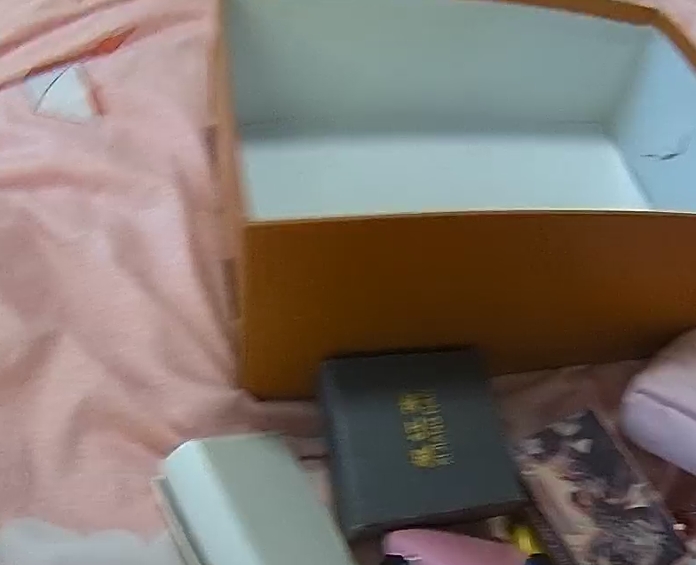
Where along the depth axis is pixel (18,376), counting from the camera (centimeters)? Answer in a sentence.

Relative to the camera, pixel (18,376) sits at a depth of 24.6 cm.

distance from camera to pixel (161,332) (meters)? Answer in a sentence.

In camera coordinates, pixel (161,332) has a depth of 0.299 m.

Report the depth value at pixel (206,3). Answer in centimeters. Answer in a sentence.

The depth of pixel (206,3) is 51.8 cm.

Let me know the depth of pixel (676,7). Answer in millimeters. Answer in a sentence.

The range from the camera to pixel (676,7) is 647 mm.

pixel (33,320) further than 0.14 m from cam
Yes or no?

yes

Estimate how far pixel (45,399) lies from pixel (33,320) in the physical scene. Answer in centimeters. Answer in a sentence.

The real-world distance between pixel (33,320) and pixel (45,399) is approximately 3.6 cm.

